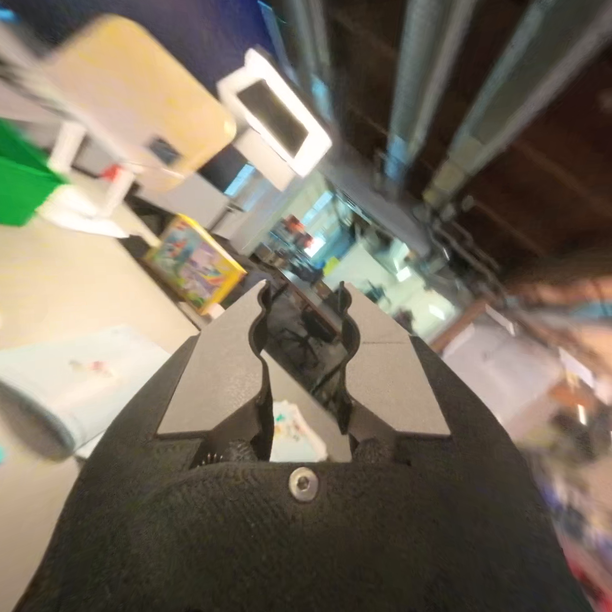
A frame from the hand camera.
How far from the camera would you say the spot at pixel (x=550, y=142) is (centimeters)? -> That's 238.4cm.
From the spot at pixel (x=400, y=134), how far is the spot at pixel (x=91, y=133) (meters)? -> 3.339m or so.
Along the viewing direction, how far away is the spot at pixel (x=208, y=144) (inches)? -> Looks like 21.1in.
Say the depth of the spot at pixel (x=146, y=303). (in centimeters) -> About 48.7cm.
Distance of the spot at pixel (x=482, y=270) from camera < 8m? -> yes
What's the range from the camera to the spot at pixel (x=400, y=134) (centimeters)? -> Its depth is about 297.5cm.
